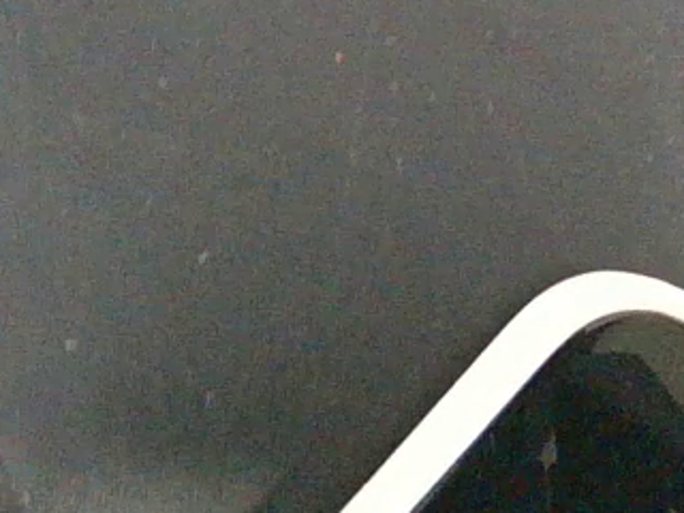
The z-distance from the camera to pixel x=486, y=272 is 100 millimeters.
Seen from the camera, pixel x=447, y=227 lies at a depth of 100 millimeters.
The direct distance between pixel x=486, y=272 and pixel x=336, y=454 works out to 28 millimeters.
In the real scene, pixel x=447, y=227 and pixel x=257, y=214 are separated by 22 millimeters, point to point.
